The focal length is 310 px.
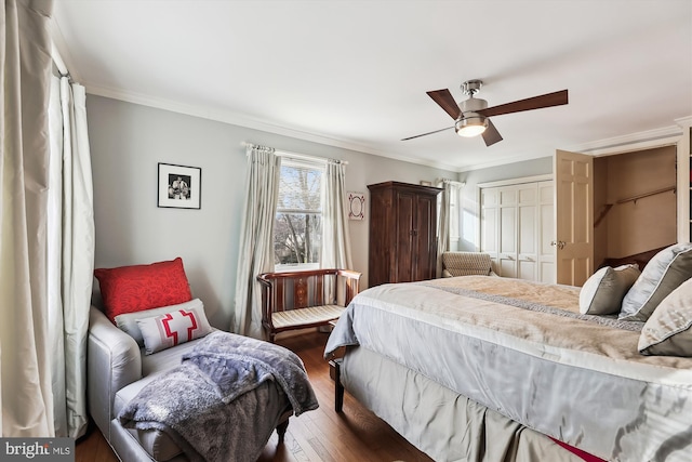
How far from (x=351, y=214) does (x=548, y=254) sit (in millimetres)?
2881

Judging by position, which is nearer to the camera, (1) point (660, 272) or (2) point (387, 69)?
(1) point (660, 272)

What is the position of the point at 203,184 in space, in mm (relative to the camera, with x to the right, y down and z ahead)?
(-1413, -462, 3082)

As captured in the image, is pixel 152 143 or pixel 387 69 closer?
pixel 387 69

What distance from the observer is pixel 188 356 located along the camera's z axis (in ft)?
5.99

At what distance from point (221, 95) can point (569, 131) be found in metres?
3.79

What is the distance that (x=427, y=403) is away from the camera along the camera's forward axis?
5.34 feet

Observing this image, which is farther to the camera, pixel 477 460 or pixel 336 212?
pixel 336 212

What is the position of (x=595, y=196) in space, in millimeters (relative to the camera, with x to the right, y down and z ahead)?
(3726, -517, 4637)

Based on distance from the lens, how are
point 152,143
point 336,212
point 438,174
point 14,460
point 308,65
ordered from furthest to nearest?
point 438,174 → point 336,212 → point 152,143 → point 308,65 → point 14,460

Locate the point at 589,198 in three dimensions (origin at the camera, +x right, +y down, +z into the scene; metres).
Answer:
(3.06, -0.41, 3.90)

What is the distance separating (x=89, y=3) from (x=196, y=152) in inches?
57.4

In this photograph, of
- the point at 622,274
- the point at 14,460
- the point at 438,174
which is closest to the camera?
the point at 14,460

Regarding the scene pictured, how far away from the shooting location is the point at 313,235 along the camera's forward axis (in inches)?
153

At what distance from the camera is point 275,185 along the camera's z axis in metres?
3.38

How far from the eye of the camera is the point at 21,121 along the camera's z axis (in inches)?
33.6

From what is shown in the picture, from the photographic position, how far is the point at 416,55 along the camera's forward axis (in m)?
2.09

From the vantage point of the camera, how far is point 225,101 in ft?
9.42

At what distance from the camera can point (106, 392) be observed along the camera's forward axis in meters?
1.75

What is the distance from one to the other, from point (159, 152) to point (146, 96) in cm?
48

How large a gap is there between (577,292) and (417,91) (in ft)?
6.31

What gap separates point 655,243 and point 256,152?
5349mm

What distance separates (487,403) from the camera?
138 centimetres
